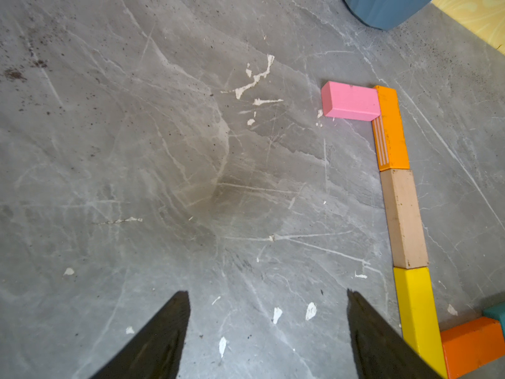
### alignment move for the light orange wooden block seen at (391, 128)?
right by 5 in / up by 1 in

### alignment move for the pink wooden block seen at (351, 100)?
right by 3 in / up by 2 in

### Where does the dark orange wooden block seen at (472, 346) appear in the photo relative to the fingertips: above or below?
below

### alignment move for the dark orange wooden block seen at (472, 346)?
right by 8 in / down by 5 in

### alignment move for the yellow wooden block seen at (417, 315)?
right by 5 in / down by 4 in

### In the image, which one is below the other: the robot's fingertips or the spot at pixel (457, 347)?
the spot at pixel (457, 347)

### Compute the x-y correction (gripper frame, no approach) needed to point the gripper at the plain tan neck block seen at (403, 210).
right by 5 in / down by 1 in

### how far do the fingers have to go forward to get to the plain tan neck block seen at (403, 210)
roughly 4 in

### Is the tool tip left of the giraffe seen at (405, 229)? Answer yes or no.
yes

